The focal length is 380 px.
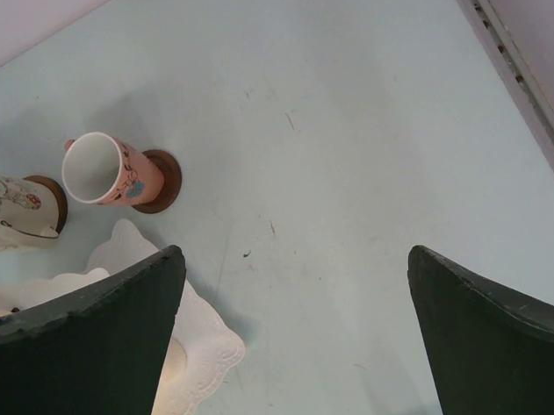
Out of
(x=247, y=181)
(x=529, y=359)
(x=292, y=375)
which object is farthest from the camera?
(x=247, y=181)

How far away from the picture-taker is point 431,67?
447mm

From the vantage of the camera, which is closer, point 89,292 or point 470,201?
point 89,292

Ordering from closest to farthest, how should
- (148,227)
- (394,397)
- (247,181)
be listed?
(394,397)
(247,181)
(148,227)

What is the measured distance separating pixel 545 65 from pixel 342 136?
246 millimetres

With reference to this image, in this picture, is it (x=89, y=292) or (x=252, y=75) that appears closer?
(x=89, y=292)

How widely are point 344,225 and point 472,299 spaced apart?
36.4 cm

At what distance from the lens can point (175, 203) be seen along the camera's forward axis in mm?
522

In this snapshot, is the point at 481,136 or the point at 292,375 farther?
the point at 292,375

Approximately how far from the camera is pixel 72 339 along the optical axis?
0.078 m

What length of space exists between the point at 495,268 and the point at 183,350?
387mm

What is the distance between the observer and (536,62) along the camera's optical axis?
43.1 centimetres

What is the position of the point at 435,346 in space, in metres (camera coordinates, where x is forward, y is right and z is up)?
(0.117, 0.051, -0.044)

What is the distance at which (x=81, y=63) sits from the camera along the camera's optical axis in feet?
1.965

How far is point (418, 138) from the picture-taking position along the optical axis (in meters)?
0.441

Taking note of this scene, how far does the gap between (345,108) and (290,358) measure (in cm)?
31.5

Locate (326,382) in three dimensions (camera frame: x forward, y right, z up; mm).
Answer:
(439, 58, -206)

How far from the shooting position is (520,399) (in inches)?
2.81

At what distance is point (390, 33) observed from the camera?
1.530 ft

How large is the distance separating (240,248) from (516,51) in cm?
43.0

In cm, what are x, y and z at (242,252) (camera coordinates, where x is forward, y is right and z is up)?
(48.7, -4.3, -5.7)

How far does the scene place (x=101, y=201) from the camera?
0.428m

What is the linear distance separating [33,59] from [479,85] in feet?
2.196
